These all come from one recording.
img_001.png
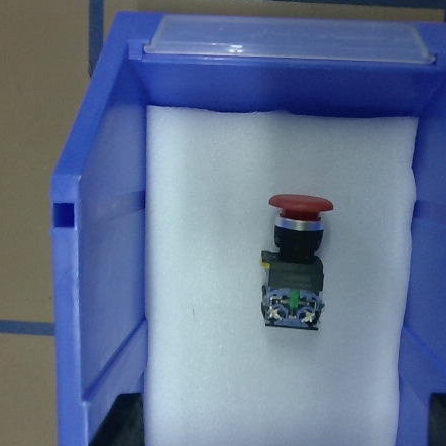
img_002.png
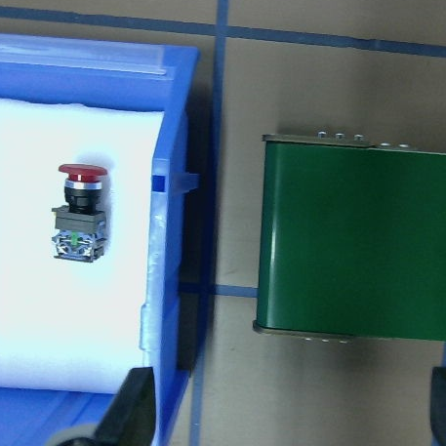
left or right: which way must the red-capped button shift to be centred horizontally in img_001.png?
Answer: left
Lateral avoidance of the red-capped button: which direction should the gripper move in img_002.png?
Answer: right
